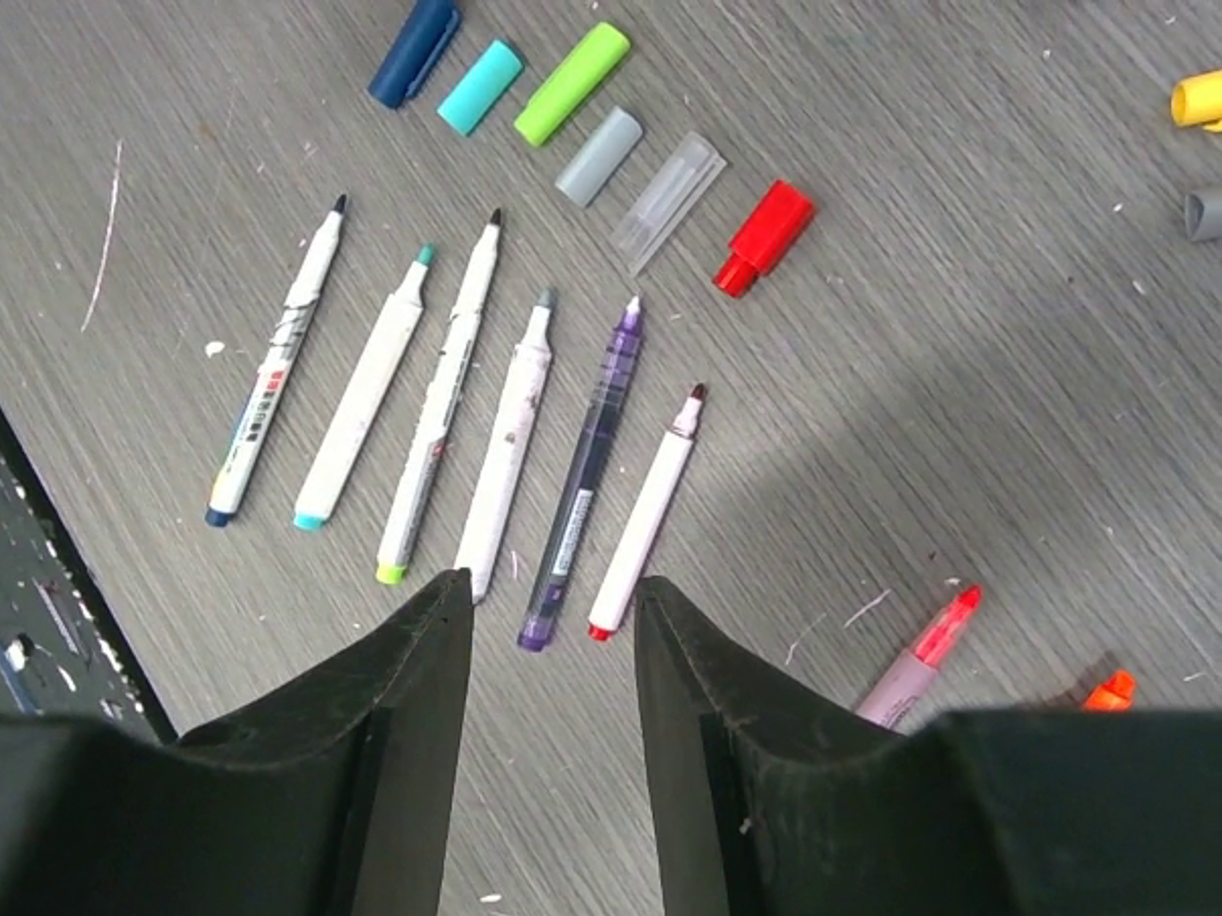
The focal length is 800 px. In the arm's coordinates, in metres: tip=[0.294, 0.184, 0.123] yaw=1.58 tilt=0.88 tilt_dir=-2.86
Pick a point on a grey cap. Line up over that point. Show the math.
Grey cap: pixel (617, 136)
Going straight down, the gripper lands at: (665, 540)
Gap right in the image ~ -0.013 m
Gap up in the image ~ 0.125 m
Image right, in the arm's axes = (cos(yaw), sin(yaw)) = (cos(1.58), sin(1.58)) = (-0.009, 1.000)
Image up, in the arm's axes = (-sin(yaw), cos(yaw)) = (-1.000, -0.009)
Move = gap right * image right + gap up * image up = -0.013 * (-0.009, 1.000) + 0.125 * (-1.000, -0.009) = (-0.125, -0.014) m
Goal = tip + move = (0.294, 0.184) + (-0.125, -0.014) = (0.169, 0.170) m
Length of the move = sqrt((-0.125)**2 + (-0.014)**2) = 0.126 m
Already lined up (within 0.02 m)? 0.126 >= 0.02, so no
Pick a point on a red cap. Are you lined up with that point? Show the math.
Red cap: pixel (787, 211)
Going straight down, the gripper lands at: (665, 540)
Gap right in the image ~ 0.038 m
Gap up in the image ~ 0.096 m
Image right, in the arm's axes = (cos(yaw), sin(yaw)) = (cos(1.58), sin(1.58)) = (-0.009, 1.000)
Image up, in the arm's axes = (-sin(yaw), cos(yaw)) = (-1.000, -0.009)
Move = gap right * image right + gap up * image up = 0.038 * (-0.009, 1.000) + 0.096 * (-1.000, -0.009) = (-0.096, 0.037) m
Goal = tip + move = (0.294, 0.184) + (-0.096, 0.037) = (0.198, 0.221) m
Length of the move = sqrt((-0.096)**2 + 0.037**2) = 0.103 m
Lined up (within 0.02 m)? 0.103 >= 0.02, so no
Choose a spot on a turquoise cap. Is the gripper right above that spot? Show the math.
Turquoise cap: pixel (499, 65)
Going straight down, the gripper lands at: (665, 540)
Gap right in the image ~ -0.052 m
Gap up in the image ~ 0.153 m
Image right, in the arm's axes = (cos(yaw), sin(yaw)) = (cos(1.58), sin(1.58)) = (-0.009, 1.000)
Image up, in the arm's axes = (-sin(yaw), cos(yaw)) = (-1.000, -0.009)
Move = gap right * image right + gap up * image up = -0.052 * (-0.009, 1.000) + 0.153 * (-1.000, -0.009) = (-0.153, -0.053) m
Goal = tip + move = (0.294, 0.184) + (-0.153, -0.053) = (0.141, 0.131) m
Length of the move = sqrt((-0.153)**2 + (-0.053)**2) = 0.162 m
Lined up (within 0.02 m)? 0.162 >= 0.02, so no
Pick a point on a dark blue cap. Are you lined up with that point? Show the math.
Dark blue cap: pixel (418, 41)
Going straight down, the gripper lands at: (665, 540)
Gap right in the image ~ -0.080 m
Gap up in the image ~ 0.166 m
Image right, in the arm's axes = (cos(yaw), sin(yaw)) = (cos(1.58), sin(1.58)) = (-0.009, 1.000)
Image up, in the arm's axes = (-sin(yaw), cos(yaw)) = (-1.000, -0.009)
Move = gap right * image right + gap up * image up = -0.080 * (-0.009, 1.000) + 0.166 * (-1.000, -0.009) = (-0.165, -0.081) m
Goal = tip + move = (0.294, 0.184) + (-0.165, -0.081) = (0.129, 0.103) m
Length of the move = sqrt((-0.165)**2 + (-0.081)**2) = 0.184 m
Lined up (within 0.02 m)? 0.184 >= 0.02, so no
